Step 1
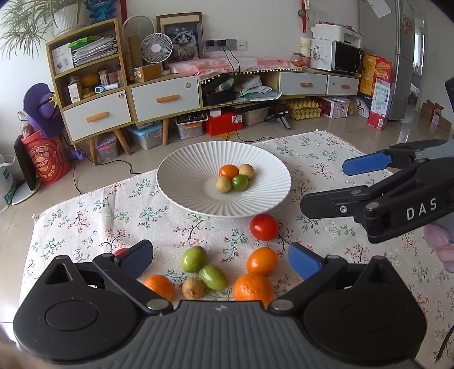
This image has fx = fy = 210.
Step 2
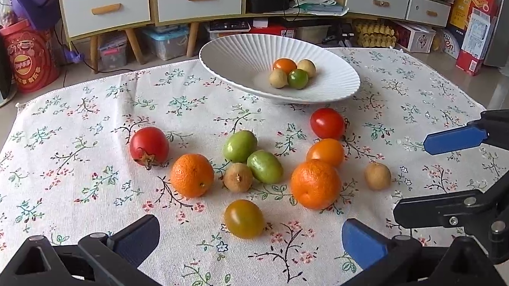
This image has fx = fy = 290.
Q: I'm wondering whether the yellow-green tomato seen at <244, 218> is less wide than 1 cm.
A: no
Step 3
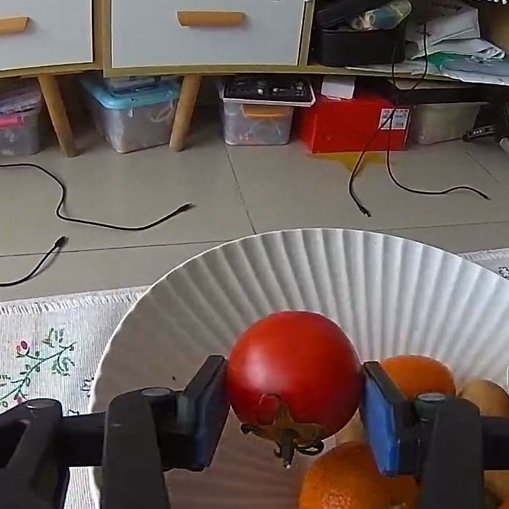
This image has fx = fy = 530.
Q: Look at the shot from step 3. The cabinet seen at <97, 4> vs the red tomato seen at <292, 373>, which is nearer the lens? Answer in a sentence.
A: Of the cabinet seen at <97, 4> and the red tomato seen at <292, 373>, the lower depth value goes to the red tomato.
